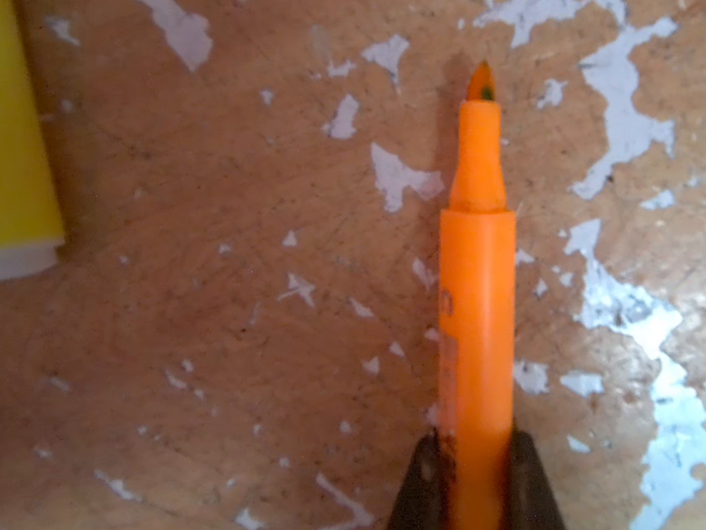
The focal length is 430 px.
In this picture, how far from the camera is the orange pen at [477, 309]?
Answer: around 0.078 metres
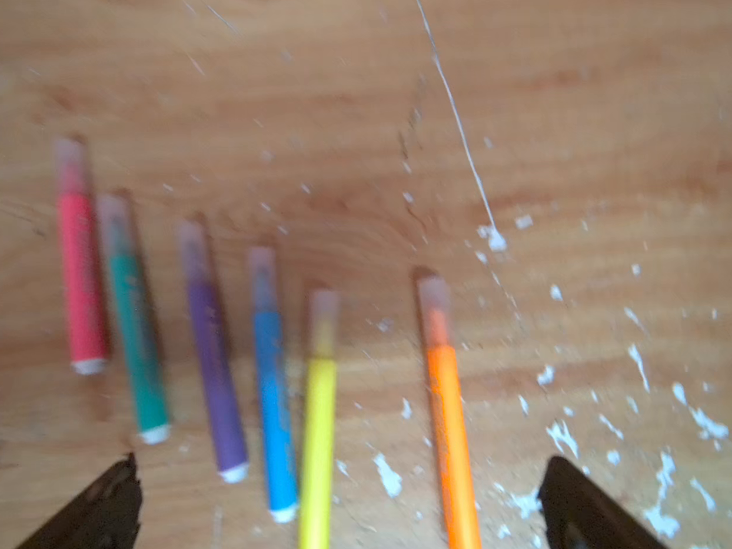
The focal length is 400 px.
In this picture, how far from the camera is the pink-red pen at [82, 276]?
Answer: around 0.214 metres
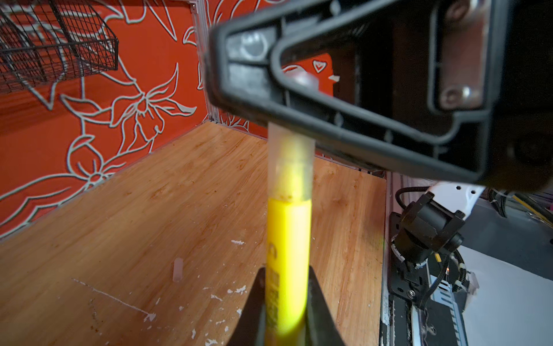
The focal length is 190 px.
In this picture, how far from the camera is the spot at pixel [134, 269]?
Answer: around 0.366 metres
